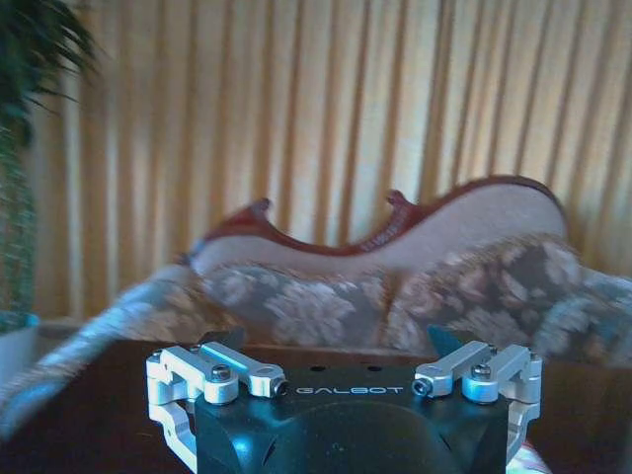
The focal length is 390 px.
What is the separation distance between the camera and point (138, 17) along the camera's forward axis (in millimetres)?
1945

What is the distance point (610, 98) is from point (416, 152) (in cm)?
118.7

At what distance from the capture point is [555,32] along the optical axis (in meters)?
2.123

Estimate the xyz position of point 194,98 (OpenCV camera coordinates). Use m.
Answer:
(-0.648, -0.751, 2.035)

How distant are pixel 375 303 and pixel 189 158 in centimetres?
129.7

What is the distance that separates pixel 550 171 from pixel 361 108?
3.837 ft

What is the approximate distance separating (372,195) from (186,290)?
1.206 m

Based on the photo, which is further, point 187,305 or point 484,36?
point 484,36

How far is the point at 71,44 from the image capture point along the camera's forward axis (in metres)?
1.586

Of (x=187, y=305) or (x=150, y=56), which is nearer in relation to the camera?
(x=187, y=305)

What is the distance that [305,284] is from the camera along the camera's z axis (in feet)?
4.769

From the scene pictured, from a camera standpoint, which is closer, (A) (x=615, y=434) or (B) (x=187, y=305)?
(A) (x=615, y=434)

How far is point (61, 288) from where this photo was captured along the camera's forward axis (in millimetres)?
2143

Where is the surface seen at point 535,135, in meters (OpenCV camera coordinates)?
(1.250, -0.606, 2.216)

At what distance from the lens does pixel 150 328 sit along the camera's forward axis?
3.518 feet

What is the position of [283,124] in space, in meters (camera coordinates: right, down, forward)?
(-0.180, -0.625, 2.088)

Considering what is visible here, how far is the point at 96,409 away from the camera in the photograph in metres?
0.363

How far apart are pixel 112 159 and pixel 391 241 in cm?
152.1

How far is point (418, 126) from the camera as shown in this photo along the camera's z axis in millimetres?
2094

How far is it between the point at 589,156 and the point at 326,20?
66.67 inches

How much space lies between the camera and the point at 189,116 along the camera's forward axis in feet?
6.723

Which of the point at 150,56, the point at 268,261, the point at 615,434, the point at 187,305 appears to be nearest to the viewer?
the point at 615,434

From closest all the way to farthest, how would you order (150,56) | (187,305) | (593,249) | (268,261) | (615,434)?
(615,434), (187,305), (268,261), (150,56), (593,249)
